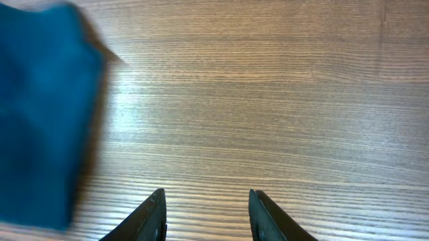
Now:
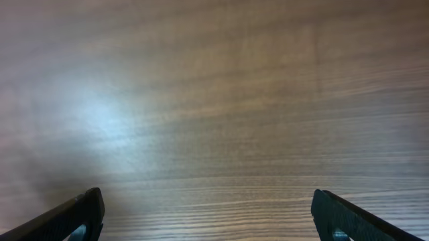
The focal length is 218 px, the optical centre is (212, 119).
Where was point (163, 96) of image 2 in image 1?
[200, 51]
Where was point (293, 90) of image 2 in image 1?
[348, 67]
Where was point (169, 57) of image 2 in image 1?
[212, 7]
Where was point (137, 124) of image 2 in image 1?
[164, 79]
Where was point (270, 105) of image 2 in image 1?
[320, 80]
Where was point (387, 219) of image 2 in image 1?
[421, 214]
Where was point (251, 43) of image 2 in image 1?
[310, 7]
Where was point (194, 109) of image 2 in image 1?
[234, 72]
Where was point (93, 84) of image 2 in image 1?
[116, 24]
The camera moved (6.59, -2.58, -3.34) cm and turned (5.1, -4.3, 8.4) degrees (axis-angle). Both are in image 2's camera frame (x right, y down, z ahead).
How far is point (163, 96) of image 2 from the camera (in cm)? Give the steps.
Same point in image 1: (200, 51)
Lens distortion: small
Without the rotation = (200, 51) rotated by (-5.1, 4.3, -8.4) degrees = (208, 73)
Shift in x = 208 - 163 = 45 px
Pixels from centre = 208 - 212 = -4 px
Depth = (focal length * move right - pixels from centre * move ahead) / shift = (218 * 6.59 - (-4) * (-3.34)) / 45 = (1436.62 - 13.36) / 45 = 1423.26 / 45 = 31.6 cm
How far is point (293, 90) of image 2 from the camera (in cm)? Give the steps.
Same point in image 1: (348, 67)
Lens distortion: small
Without the rotation = (348, 67) rotated by (-5.1, 4.3, -8.4) degrees = (360, 64)
Shift in x = 360 - 293 = 67 px
Pixels from centre = 360 - 212 = 148 px
Depth = (focal length * move right - pixels from centre * move ahead) / shift = (218 * 6.59 - 148 * (-3.34)) / 67 = (1436.62 - (-494.32)) / 67 = 1930.94 / 67 = 28.8 cm
